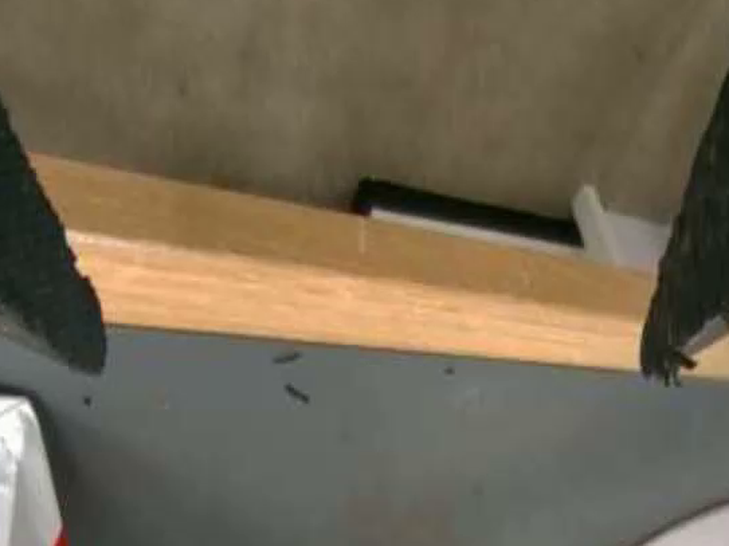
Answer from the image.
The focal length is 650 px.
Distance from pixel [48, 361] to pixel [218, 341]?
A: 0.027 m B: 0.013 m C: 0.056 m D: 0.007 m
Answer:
C: 0.056 m
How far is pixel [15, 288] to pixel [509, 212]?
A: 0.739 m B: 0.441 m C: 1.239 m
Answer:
C: 1.239 m
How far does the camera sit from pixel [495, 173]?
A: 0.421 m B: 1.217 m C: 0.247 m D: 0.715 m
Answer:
B: 1.217 m
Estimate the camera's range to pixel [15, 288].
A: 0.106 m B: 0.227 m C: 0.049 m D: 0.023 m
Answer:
A: 0.106 m
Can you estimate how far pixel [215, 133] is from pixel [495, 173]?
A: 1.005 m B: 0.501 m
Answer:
B: 0.501 m
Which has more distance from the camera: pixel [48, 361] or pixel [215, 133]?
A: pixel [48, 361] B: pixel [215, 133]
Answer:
B: pixel [215, 133]
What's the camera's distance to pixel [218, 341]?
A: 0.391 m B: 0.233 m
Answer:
B: 0.233 m
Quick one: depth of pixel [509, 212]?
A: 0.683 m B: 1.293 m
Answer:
B: 1.293 m
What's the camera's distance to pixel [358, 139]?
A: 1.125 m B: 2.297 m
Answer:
A: 1.125 m
